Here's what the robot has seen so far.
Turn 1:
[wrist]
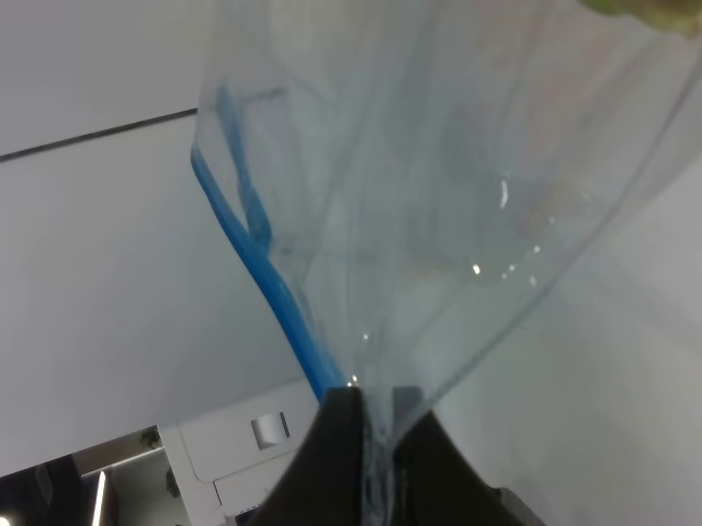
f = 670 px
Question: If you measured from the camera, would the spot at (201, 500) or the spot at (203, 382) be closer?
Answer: Weighing the spot at (201, 500) against the spot at (203, 382) for camera distance, the nearer is the spot at (203, 382).

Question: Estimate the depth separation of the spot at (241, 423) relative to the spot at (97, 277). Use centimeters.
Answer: In this image, the spot at (241, 423) is behind the spot at (97, 277) by roughly 98.6 cm.

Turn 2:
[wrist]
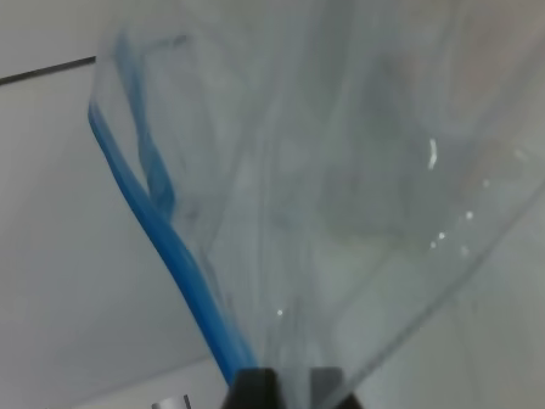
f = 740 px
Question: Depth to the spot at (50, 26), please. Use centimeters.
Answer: From the viewpoint of this photo, the spot at (50, 26) is 57.0 cm away.

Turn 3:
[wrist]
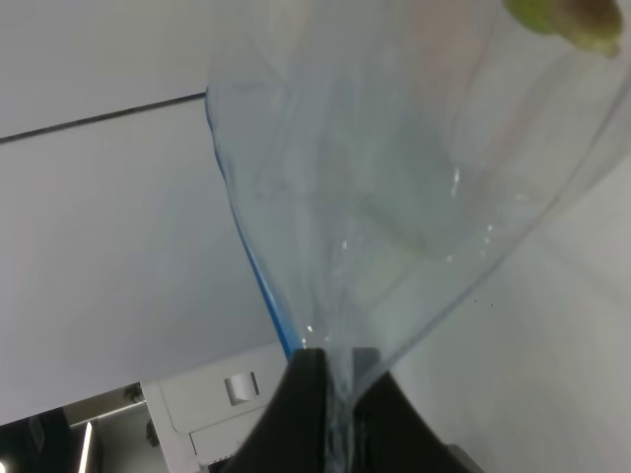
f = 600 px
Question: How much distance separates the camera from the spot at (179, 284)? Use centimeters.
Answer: The estimated depth of the spot at (179, 284) from the camera is 75.1 cm.

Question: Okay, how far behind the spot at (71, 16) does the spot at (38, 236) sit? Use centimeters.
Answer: The extra depth of the spot at (38, 236) over the spot at (71, 16) is 11.3 cm.

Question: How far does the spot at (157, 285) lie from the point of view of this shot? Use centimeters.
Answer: The spot at (157, 285) has a depth from the camera of 74.4 cm.

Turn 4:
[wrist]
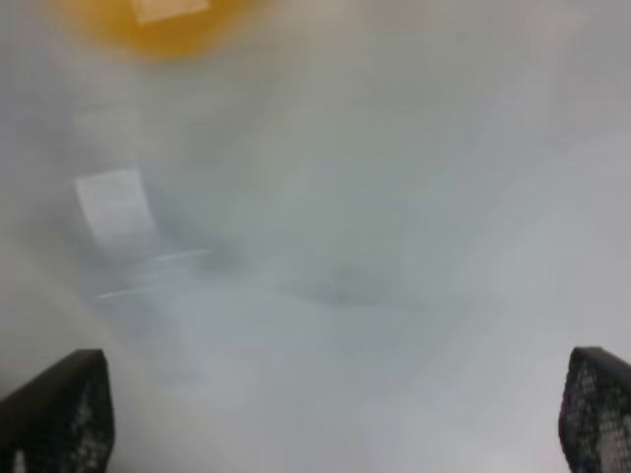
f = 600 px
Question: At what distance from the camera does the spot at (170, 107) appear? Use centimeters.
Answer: In camera coordinates, the spot at (170, 107) has a depth of 23.1 cm.

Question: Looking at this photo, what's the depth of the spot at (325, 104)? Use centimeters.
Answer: The picture puts the spot at (325, 104) at a depth of 20.0 cm.

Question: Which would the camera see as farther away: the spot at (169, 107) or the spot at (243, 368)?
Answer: Of the spot at (169, 107) and the spot at (243, 368), the one sitting further away is the spot at (243, 368).

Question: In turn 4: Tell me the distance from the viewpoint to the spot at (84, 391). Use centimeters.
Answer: The spot at (84, 391) sits 11.6 cm from the camera.

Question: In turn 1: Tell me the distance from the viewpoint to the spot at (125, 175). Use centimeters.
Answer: The camera depth at the spot at (125, 175) is 64.2 cm.

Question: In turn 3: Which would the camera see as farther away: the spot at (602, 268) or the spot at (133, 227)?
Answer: Of the spot at (602, 268) and the spot at (133, 227), the more remote from the camera is the spot at (133, 227).

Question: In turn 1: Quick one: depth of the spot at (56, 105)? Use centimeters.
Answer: The distance from the camera to the spot at (56, 105) comes out to 59.1 cm.

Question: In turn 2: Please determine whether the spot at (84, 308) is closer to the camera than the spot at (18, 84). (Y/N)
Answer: N

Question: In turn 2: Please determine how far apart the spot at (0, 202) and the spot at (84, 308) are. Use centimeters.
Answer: The spot at (84, 308) lies at a distance from the spot at (0, 202) of about 14.4 cm.

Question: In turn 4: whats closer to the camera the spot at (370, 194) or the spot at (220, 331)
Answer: The spot at (370, 194) and the spot at (220, 331) differ in depth, and the closer of them is the spot at (370, 194).

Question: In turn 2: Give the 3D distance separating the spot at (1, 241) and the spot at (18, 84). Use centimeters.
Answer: The 3D distance between the spot at (1, 241) and the spot at (18, 84) comes to 15.4 cm.

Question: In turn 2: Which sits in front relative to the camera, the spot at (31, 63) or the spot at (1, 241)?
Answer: Of the spot at (31, 63) and the spot at (1, 241), nearest the camera position is the spot at (31, 63).

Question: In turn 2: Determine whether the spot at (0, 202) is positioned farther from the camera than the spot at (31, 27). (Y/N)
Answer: Y

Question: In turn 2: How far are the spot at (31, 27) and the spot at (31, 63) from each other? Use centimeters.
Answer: In the real scene, the spot at (31, 27) and the spot at (31, 63) are separated by 2.9 cm, point to point.

